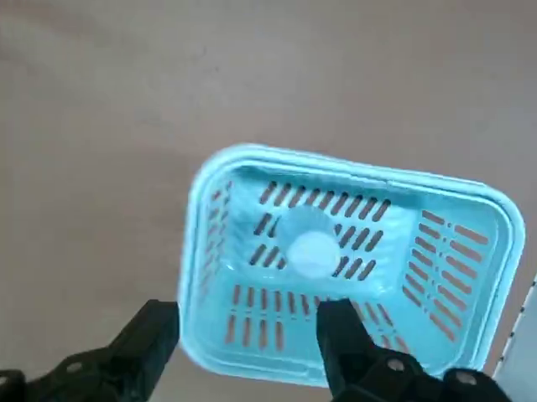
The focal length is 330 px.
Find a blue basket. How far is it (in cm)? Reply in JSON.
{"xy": [352, 173], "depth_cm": 25.3}
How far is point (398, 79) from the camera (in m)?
0.382
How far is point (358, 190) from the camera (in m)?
0.407
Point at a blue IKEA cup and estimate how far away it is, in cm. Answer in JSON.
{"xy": [312, 248], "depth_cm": 33.0}
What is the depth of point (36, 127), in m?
0.386
